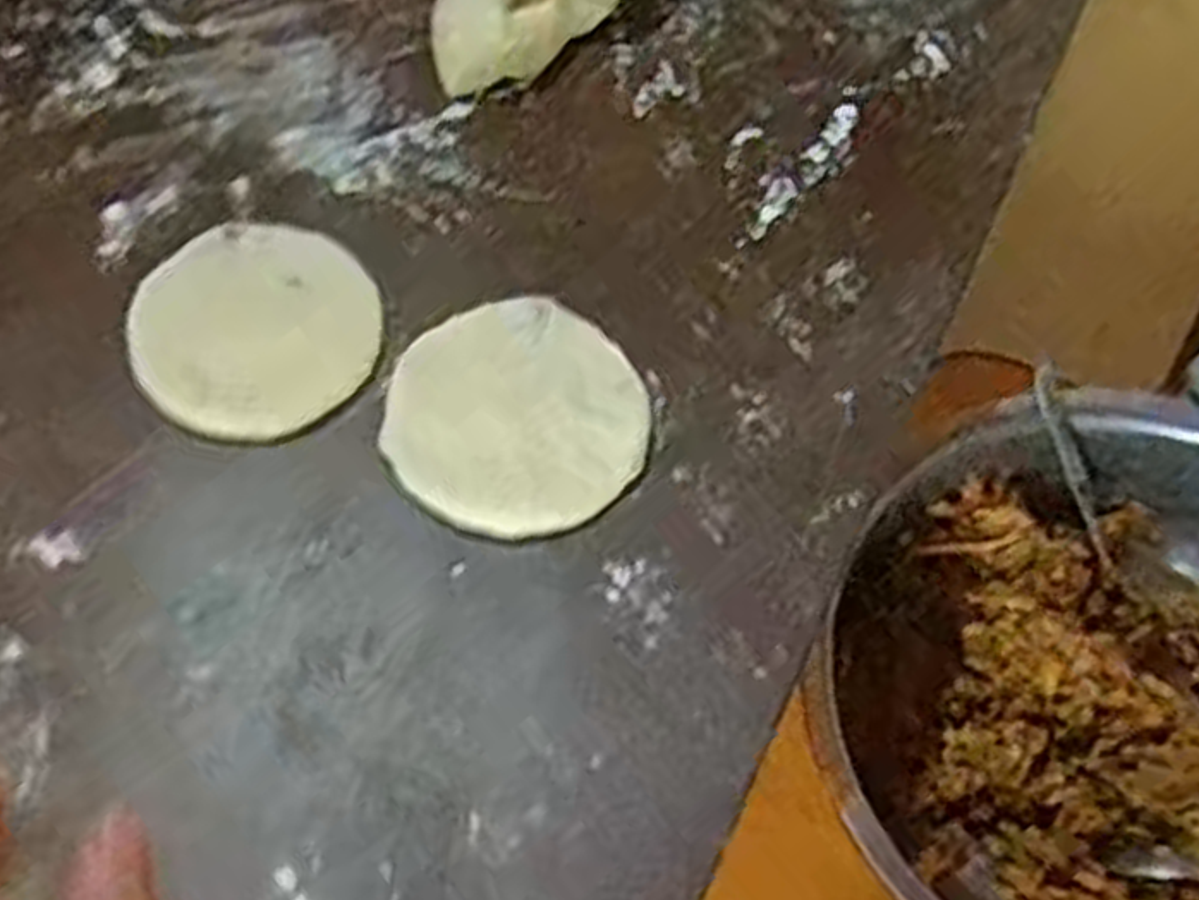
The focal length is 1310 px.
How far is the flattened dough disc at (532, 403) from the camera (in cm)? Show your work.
Edge pixels: (380, 421), (654, 421)
True span ≈ 10.5 cm
Span in the image = 654 - 380 = 274 px
Distance = focal length · true span / span in the image = 1310 · 10.5 / 274 = 50.2 cm
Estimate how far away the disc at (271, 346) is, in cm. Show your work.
Edge pixels: (123, 332), (384, 332)
True span ≈ 10.5 cm
Span in the image = 384 - 123 = 261 px
Distance = focal length · true span / span in the image = 1310 · 10.5 / 261 = 52.7 cm
